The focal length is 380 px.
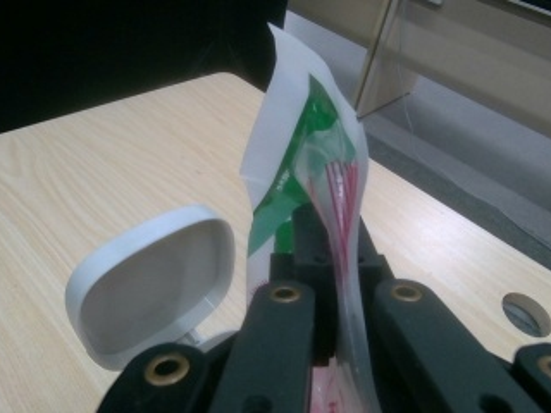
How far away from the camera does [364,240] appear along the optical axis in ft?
0.294

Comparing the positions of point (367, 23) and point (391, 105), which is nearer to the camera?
point (367, 23)

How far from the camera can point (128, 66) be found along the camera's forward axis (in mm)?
885

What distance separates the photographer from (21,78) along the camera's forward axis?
2.369ft

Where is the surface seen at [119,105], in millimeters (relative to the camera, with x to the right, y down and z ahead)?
(-208, -135, 507)

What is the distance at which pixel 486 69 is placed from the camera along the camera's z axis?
54.14 inches

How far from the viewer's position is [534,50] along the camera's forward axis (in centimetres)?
124.9

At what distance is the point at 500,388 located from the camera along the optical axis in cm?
4.8

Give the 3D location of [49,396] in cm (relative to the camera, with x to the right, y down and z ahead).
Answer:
(-15.4, 13.0, 25.8)

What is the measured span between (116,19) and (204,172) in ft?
1.855

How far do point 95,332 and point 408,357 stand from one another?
0.132 m

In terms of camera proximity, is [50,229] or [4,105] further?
[4,105]

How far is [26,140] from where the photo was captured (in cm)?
43.2

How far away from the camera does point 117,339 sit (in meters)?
0.164

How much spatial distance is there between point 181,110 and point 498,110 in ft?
4.459

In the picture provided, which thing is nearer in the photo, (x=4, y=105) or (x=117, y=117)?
(x=117, y=117)
